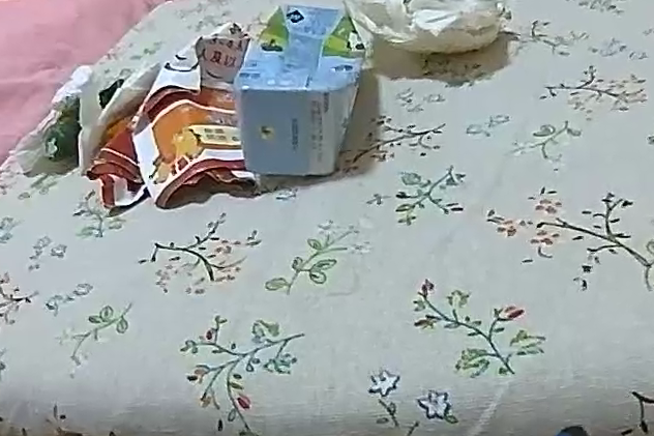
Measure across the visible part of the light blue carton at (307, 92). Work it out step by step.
Real span ≈ 5.4 cm
Opposite edges: (235, 88), (354, 95)
Apparent span = √((354 - 235)² + (95 - 88)²) = 119 px
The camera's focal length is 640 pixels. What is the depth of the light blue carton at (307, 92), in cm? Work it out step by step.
Depth = focal length × real span / apparent span = 640 × 5.4 / 119 = 29.0 cm
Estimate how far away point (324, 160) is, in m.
0.290
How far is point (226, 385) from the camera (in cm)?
21.3
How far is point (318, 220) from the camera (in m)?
0.272
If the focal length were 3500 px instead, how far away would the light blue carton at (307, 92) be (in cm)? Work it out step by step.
Depth = focal length × real span / apparent span = 3500 × 5.4 / 119 = 158.8 cm
